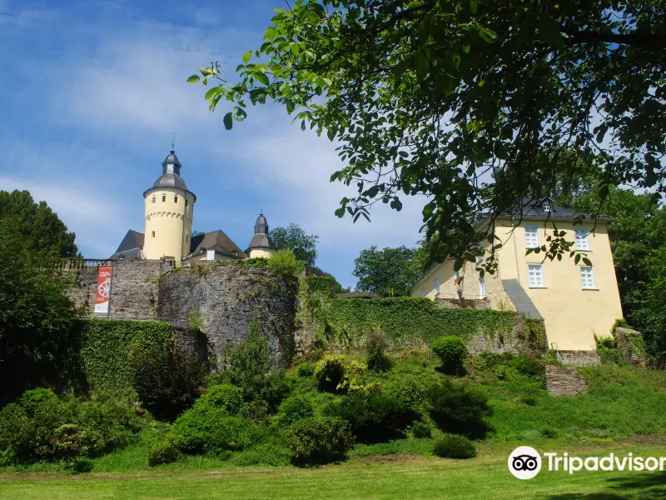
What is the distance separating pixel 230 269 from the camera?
21.2m

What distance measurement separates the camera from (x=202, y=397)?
15868 mm

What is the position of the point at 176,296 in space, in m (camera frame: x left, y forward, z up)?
(5.99, 21.56, -1.76)

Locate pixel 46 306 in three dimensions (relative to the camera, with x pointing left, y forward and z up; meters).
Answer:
(8.64, 16.95, -1.69)

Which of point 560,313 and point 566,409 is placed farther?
point 560,313

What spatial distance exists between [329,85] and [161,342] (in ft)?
46.2

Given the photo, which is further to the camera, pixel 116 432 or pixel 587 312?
pixel 587 312

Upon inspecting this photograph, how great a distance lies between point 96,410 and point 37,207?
26618 mm

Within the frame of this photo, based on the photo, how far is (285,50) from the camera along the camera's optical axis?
22.2 ft

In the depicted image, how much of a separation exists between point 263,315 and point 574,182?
14237 millimetres

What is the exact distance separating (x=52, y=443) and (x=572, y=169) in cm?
1222

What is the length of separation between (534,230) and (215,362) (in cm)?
1705

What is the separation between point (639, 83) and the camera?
20.4ft

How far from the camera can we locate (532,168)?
7.25m

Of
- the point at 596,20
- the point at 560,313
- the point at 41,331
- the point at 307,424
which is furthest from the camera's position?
the point at 560,313

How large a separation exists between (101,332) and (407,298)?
11.6 m

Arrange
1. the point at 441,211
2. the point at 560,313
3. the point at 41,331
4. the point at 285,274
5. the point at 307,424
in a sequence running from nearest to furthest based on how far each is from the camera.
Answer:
the point at 441,211 → the point at 307,424 → the point at 41,331 → the point at 285,274 → the point at 560,313

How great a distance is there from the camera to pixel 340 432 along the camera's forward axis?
540 inches

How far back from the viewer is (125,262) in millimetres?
24897

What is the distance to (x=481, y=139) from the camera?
6.32 metres

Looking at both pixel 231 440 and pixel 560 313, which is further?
pixel 560 313

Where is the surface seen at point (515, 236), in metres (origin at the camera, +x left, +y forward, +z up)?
(-8.95, 28.10, 0.67)

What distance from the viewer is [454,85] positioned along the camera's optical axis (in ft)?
16.3
